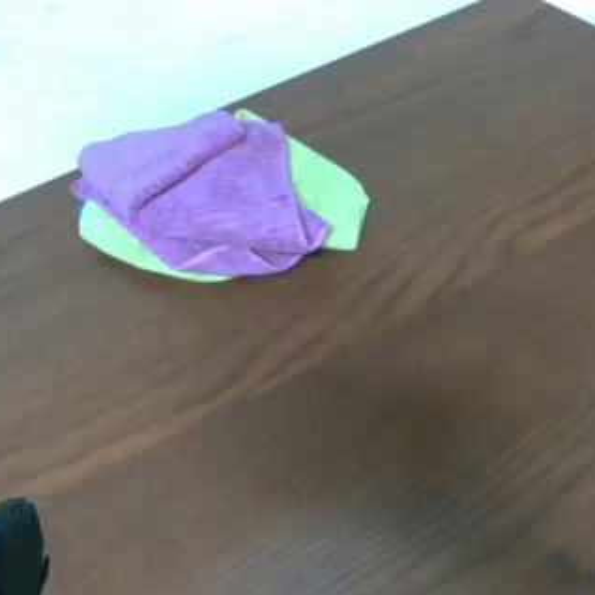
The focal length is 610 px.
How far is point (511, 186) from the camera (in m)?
0.50
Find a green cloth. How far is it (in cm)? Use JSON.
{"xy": [330, 193], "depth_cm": 48.4}
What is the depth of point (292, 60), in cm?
66.3
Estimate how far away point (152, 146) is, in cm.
47.4
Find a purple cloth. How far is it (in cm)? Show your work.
Location: (189, 180)
Edge pixels: (179, 126), (217, 273)
Apparent size = sqrt((217 - 179)**2 + (273 - 126)**2) = 152 px
Physical size ~ 12.1 cm
Distance from the camera = focal length * physical size / apparent size = 610 * 12.1 / 152 = 48.6 cm
